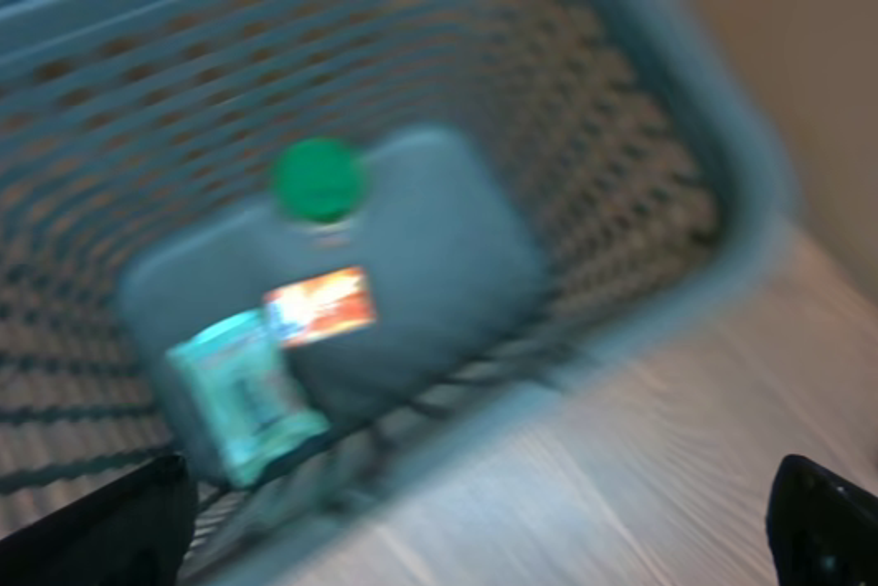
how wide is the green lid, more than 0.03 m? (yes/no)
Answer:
yes
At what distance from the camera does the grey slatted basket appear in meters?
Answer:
0.417 m
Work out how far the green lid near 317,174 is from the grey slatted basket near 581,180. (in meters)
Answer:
0.206 m
